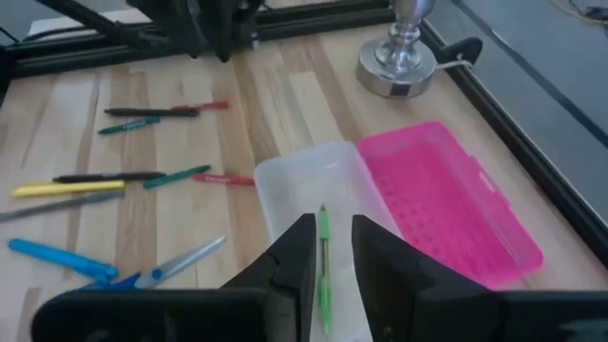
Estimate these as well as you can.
Splitting the image down the middle and listing items per half, on which half's list, right or left, does the black pen near (131, 176) not appear? -> Right.
If a box is put right beside the yellow pencil near (34, 189) on its left-hand side in the picture, is it horizontally closer to the black pen near (131, 176) than the yellow pencil near (34, 189) is? -> No.
If fog creeps into the image from the top edge, which of the black pen near (131, 176) or the green pen near (138, 123) is swallowed first? -> The green pen.
